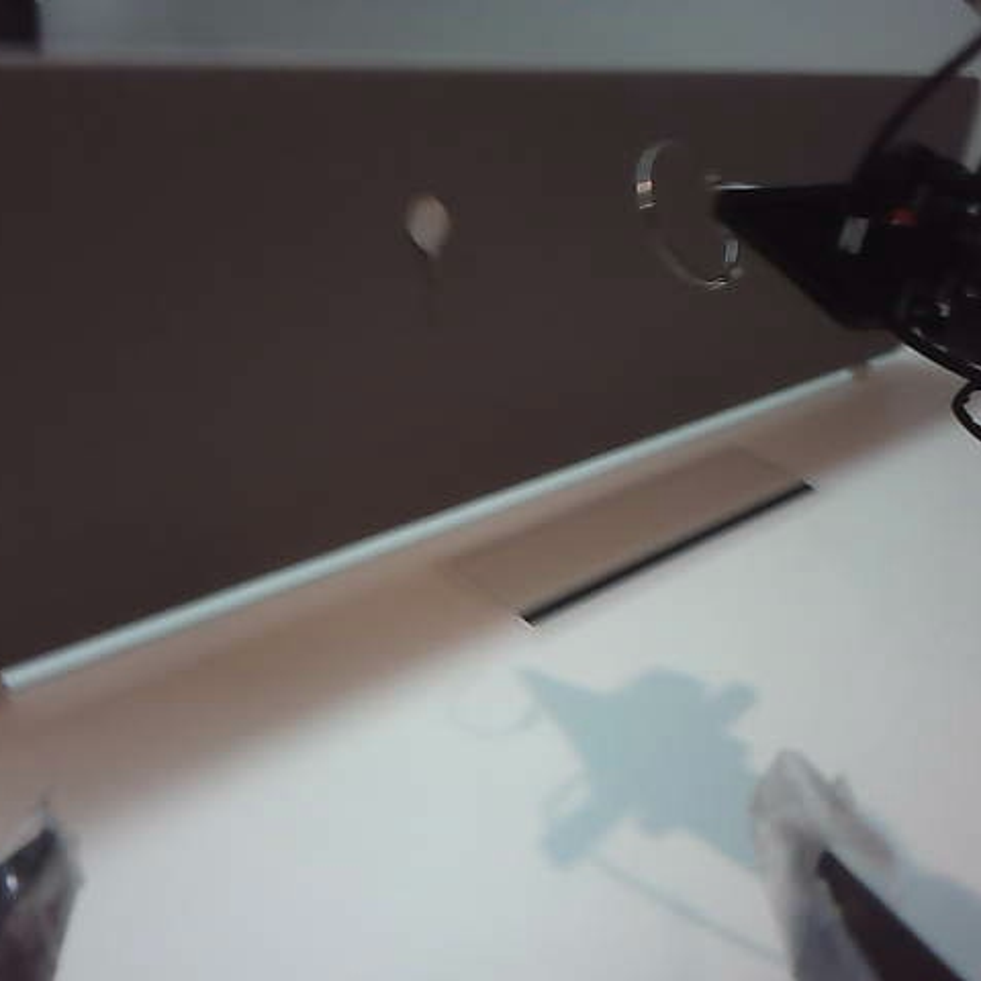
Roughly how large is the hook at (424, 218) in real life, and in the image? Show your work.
Physical size ≈ 3.7 cm
Opposite edges: (409, 204), (447, 241)
Size in pixels = √((447 - 409)² + (241 - 204)²) = 53 px
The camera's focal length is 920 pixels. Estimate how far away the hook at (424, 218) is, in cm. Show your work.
Depth = focal length × physical size / size in pixels = 920 × 3.7 / 53 = 64.2 cm
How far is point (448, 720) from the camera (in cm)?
57.2
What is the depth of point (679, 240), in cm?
79.4
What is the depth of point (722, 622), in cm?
68.2
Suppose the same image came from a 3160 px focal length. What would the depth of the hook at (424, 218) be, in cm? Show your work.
Depth = focal length × physical size / size in pixels = 3160 × 3.7 / 53 = 220.6 cm
